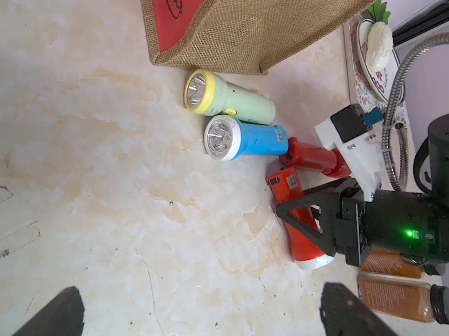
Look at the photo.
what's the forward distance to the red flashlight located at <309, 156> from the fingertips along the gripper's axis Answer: 26.5 cm in the pointing direction.
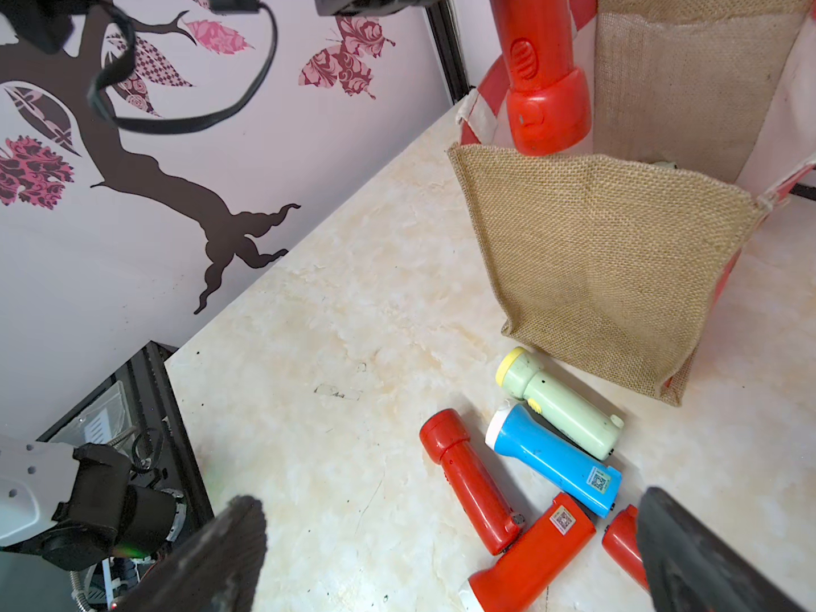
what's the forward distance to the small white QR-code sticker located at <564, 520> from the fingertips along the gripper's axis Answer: 14.2 cm in the pointing direction.
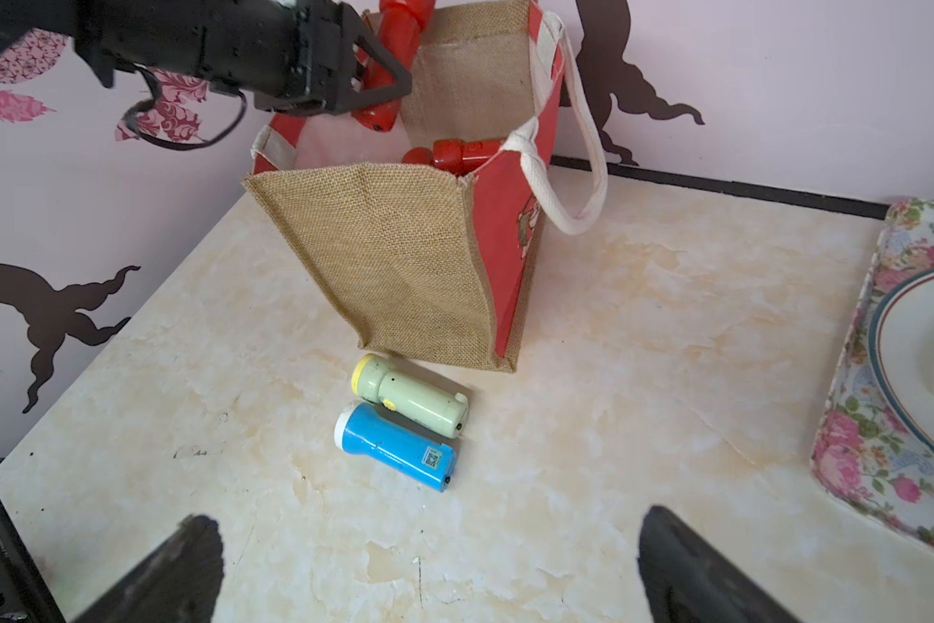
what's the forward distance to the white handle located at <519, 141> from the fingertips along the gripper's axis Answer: 22.3 cm in the pointing direction.
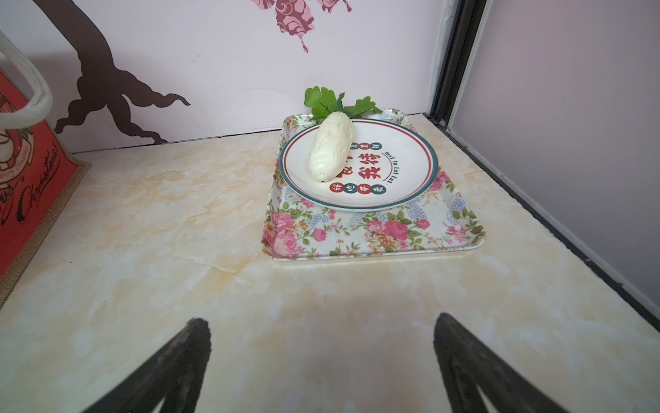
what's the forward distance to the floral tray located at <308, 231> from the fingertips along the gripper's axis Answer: 14.9 cm in the pointing direction.
